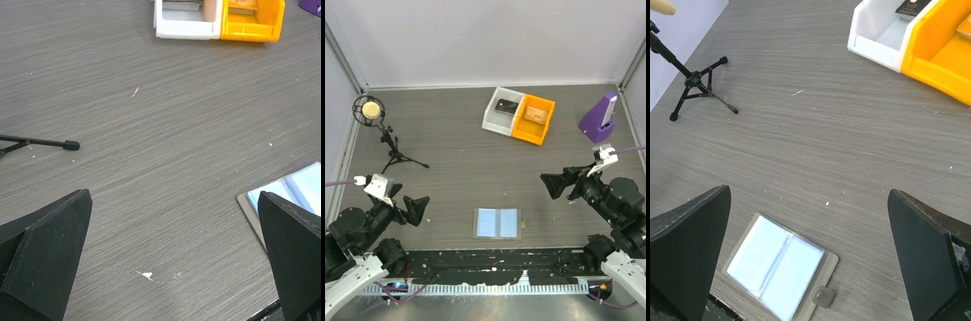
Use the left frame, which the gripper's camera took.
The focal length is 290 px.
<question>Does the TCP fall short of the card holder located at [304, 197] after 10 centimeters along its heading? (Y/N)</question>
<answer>Y</answer>
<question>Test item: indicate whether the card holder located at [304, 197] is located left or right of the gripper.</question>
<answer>Should be right.</answer>
